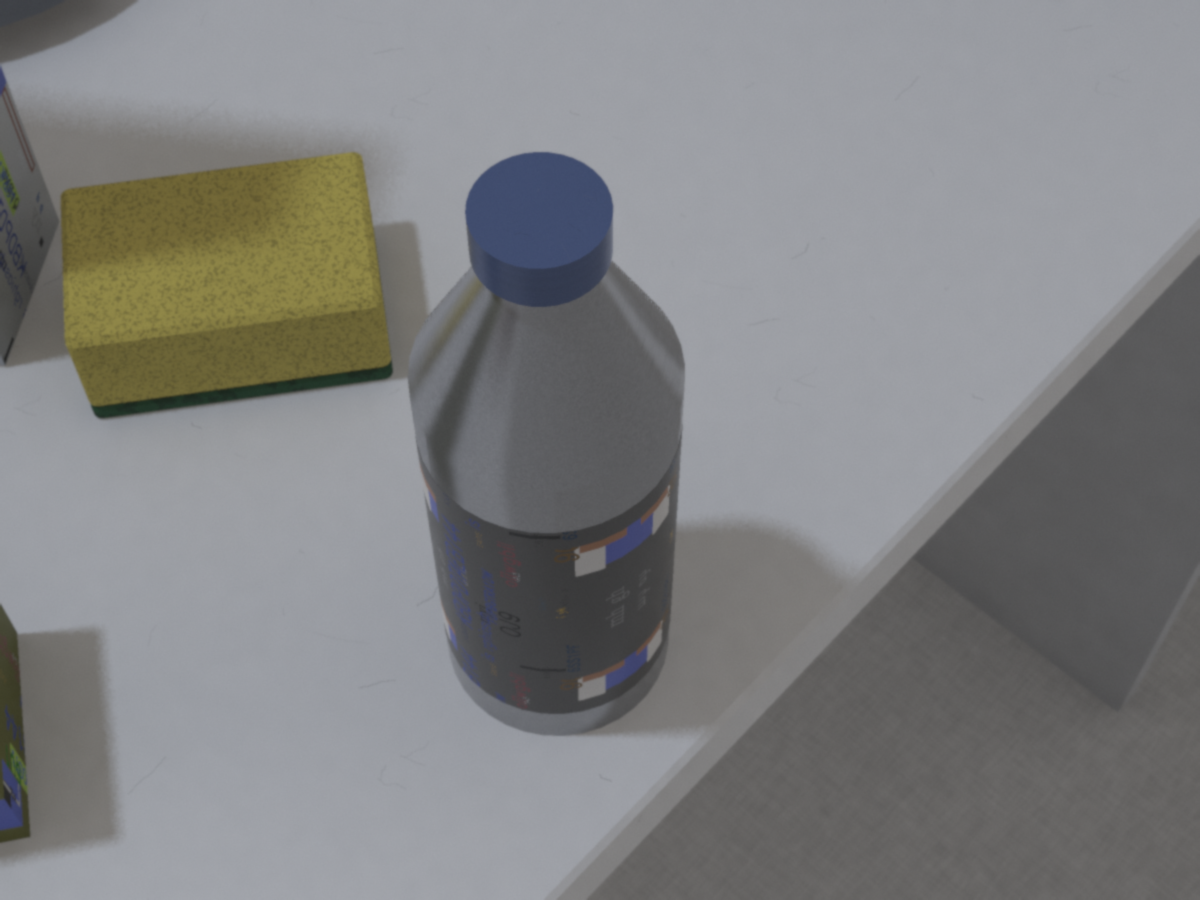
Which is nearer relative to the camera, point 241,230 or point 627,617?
point 627,617

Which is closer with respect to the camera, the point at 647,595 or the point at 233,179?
the point at 647,595

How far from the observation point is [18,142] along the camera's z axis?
0.600 m

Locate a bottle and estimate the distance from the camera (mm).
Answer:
(550,455), 429 mm

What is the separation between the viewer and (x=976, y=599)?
1389 mm

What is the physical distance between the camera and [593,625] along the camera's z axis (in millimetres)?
494

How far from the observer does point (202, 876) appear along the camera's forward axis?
528 mm

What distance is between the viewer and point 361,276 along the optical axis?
581 mm

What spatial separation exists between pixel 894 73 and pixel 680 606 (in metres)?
0.218

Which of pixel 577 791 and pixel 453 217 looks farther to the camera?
pixel 453 217

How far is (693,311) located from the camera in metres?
0.624

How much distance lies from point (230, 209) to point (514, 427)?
20.3cm

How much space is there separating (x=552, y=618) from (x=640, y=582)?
2.4 centimetres

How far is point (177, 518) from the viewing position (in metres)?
0.585

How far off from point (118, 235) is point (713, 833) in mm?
816

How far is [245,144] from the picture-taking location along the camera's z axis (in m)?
0.660

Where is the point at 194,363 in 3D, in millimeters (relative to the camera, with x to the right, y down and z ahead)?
(-120, -26, 586)

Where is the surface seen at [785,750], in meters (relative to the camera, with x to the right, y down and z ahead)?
(0.125, 0.203, 1.339)
